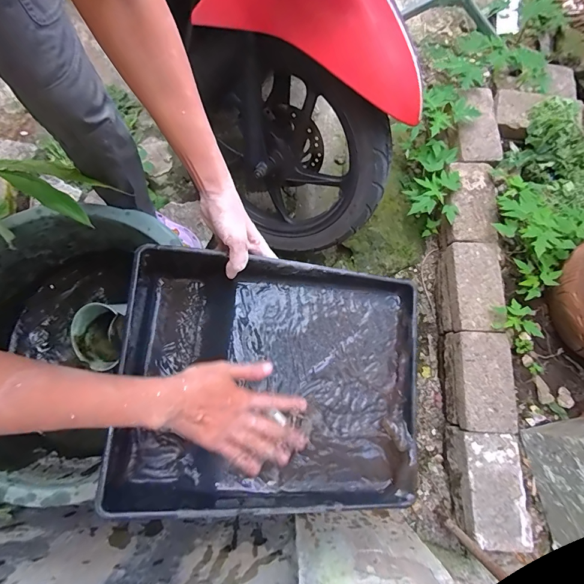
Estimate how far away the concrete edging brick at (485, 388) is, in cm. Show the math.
Opposite edges: (480, 332), (480, 432)
Actual size ≈ 22.9 cm
Apparent size = 432 - 332 = 100 px
Focal length ≈ 350 px
Depth = focal length * actual size / apparent size = 350 * 22.9 / 100 = 80.1 cm
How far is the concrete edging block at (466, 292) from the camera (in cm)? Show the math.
Opposite edges: (471, 242), (471, 331)
Actual size ≈ 21.7 cm
Apparent size = 331 - 242 = 89 px
Depth = focal length * actual size / apparent size = 350 * 21.7 / 89 = 85.3 cm
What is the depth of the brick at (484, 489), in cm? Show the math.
Opposite edges: (480, 433), (500, 552)
Actual size ≈ 25.6 cm
Apparent size = sqrt((500 - 480)^2 + (552 - 433)^2) = 121 px
Depth = focal length * actual size / apparent size = 350 * 25.6 / 121 = 74.0 cm
